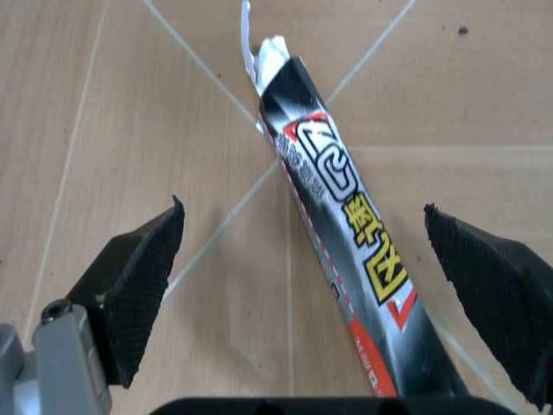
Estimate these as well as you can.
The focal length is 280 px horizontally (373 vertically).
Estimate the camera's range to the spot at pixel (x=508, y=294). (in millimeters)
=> It's about 76 millimeters away.
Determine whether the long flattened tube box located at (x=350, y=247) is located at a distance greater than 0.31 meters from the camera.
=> No.
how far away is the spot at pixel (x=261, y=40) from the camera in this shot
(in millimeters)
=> It's about 195 millimeters away.
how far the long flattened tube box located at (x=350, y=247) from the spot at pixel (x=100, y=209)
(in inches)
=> Estimated: 5.7 inches.
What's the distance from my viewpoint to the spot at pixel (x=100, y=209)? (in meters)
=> Roughly 0.166 meters.
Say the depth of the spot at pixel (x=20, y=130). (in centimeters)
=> Its depth is about 18.1 centimeters.
